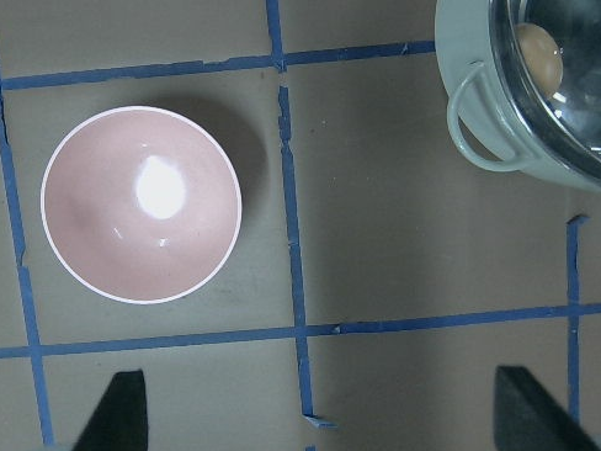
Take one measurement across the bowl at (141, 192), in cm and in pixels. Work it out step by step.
Actual size ≈ 14.9 cm
Opposite edges: (69, 133), (212, 276)
Size in pixels = √((212 − 69)² + (276 − 133)²) = 202 px
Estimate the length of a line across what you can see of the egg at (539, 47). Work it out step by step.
Actual size ≈ 5.0 cm
Opposite edges: (531, 24), (555, 92)
Size in pixels = √((555 − 531)² + (92 − 24)²) = 72 px
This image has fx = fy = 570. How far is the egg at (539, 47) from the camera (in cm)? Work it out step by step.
Depth = focal length × actual size ÷ size in pixels = 570 × 5.0 ÷ 72 = 39.6 cm
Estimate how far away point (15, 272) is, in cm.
50.4
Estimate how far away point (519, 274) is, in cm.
49.5
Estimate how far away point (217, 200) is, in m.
0.468
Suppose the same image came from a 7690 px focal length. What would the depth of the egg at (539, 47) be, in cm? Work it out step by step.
Depth = focal length × actual size ÷ size in pixels = 7690 × 5.0 ÷ 72 = 534.0 cm
